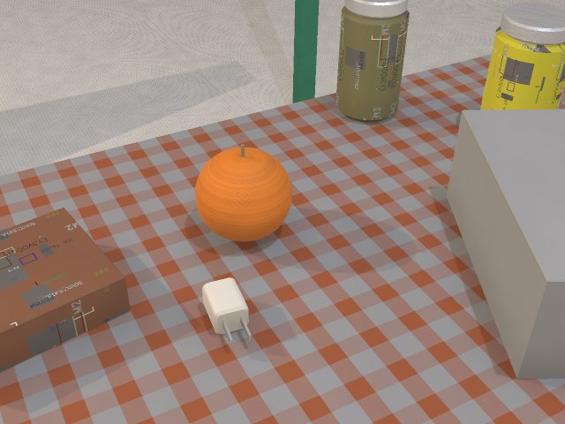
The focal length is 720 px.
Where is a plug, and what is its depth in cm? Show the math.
Location: (226, 307)
Opposite edges: (210, 319), (246, 304)
Size in pixels = sqrt((246 - 210)**2 + (319 - 304)**2) = 39 px
Physical size ~ 2.6 cm
Distance from the camera = focal length * physical size / size in pixels = 720 * 2.6 / 39 = 48.0 cm
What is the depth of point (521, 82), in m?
0.641
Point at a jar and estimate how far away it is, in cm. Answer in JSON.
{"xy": [527, 59], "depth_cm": 62.8}
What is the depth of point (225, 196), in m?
0.537
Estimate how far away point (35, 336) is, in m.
0.473
